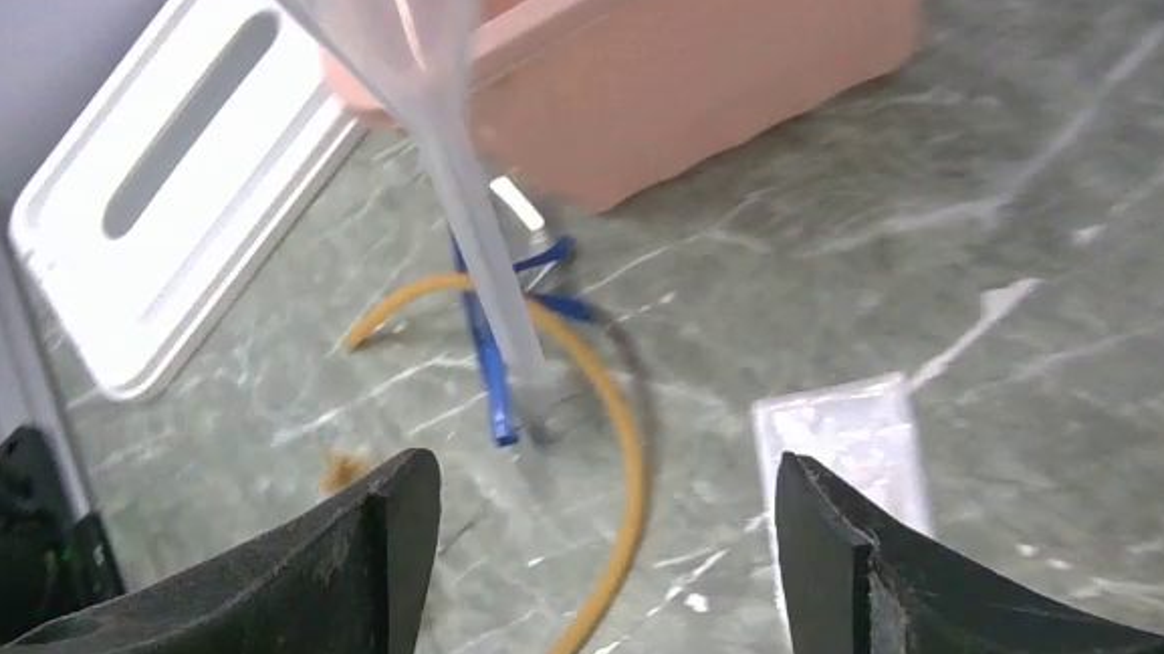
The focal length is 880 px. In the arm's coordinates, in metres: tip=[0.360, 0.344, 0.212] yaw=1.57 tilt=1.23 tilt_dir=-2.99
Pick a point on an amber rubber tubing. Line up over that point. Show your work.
Amber rubber tubing: at (438, 285)
Going straight down, the gripper lands at: (834, 579)
Offset right in the image ≈ -0.172 m
Offset up in the image ≈ 0.138 m
Image right, in the arm's axes = (cos(yaw), sin(yaw)) = (cos(1.57), sin(1.57)) = (0.001, 1.000)
Image up, in the arm's axes = (-sin(yaw), cos(yaw)) = (-1.000, 0.001)
Move = offset right · image right + offset up · image up = -0.172 · (0.001, 1.000) + 0.138 · (-1.000, 0.001) = (-0.138, -0.172) m
New position = tip + move = (0.360, 0.344) + (-0.138, -0.172) = (0.222, 0.172) m
Length of the move = √((-0.138)² + (-0.172)²) = 0.221 m
Lined up before moving (within 0.02 m)? 0.221 ≥ 0.02, so no
